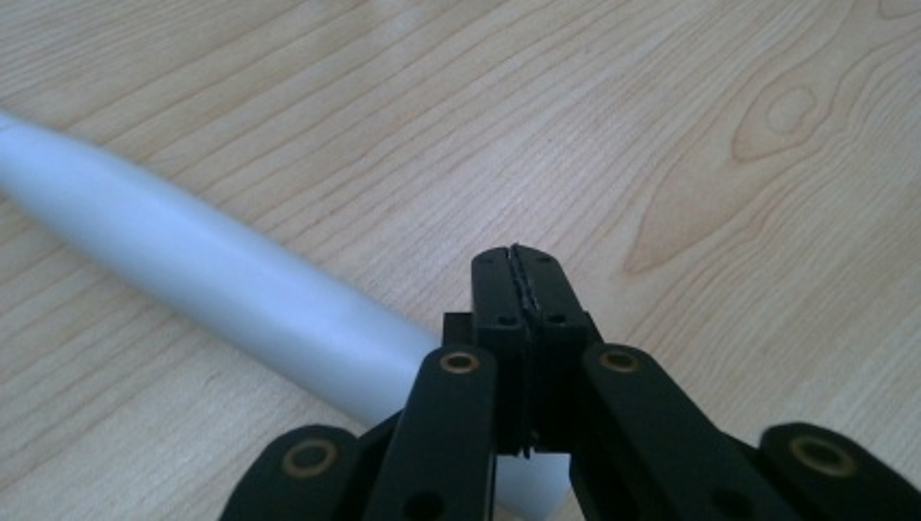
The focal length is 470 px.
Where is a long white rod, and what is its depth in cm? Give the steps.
Position in the image: (292, 315)
Edge pixels: (174, 306), (226, 216)
Apparent size = sqrt((226 - 174)^2 + (306 - 216)^2) = 104 px
Actual size: about 2.5 cm
Distance from the camera = focal length * actual size / apparent size = 470 * 2.5 / 104 = 11.3 cm
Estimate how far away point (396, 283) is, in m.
0.127
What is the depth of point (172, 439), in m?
0.109
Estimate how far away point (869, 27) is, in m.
0.177
